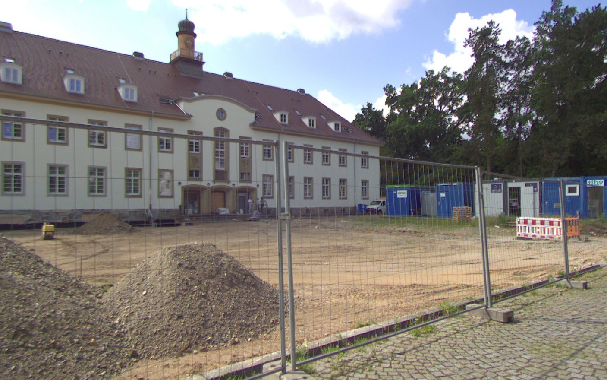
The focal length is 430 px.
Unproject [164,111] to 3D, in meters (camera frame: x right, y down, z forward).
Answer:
(-12.60, -6.84, 38.52)

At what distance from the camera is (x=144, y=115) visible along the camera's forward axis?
37.9 m

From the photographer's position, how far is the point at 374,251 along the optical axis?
58.6ft

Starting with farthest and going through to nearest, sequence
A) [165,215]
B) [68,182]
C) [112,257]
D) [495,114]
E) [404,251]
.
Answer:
[495,114] > [165,215] > [68,182] > [404,251] > [112,257]

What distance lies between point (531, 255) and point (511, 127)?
43.7 metres

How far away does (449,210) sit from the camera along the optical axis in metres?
35.6

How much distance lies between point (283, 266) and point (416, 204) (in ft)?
91.3

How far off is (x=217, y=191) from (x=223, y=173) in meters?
1.83

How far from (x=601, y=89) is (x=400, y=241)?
35.0 meters

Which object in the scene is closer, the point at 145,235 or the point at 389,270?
the point at 389,270

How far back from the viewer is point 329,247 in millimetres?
18977

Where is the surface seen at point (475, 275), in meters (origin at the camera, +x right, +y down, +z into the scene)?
(4.68, 2.24, 11.78)

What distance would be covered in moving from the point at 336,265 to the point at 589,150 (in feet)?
143

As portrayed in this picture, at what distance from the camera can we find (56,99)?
3297 centimetres

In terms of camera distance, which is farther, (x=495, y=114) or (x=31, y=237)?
(x=495, y=114)

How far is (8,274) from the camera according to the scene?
513 cm

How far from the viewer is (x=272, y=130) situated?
4722 cm

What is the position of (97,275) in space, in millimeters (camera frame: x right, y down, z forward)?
(-5654, 2257, 11596)

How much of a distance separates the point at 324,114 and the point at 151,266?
52601 mm

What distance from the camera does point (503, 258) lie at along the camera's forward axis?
48.7ft

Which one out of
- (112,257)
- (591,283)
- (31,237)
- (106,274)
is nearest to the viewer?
(591,283)

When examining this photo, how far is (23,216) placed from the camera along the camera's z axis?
1250 inches

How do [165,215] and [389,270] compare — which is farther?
[165,215]
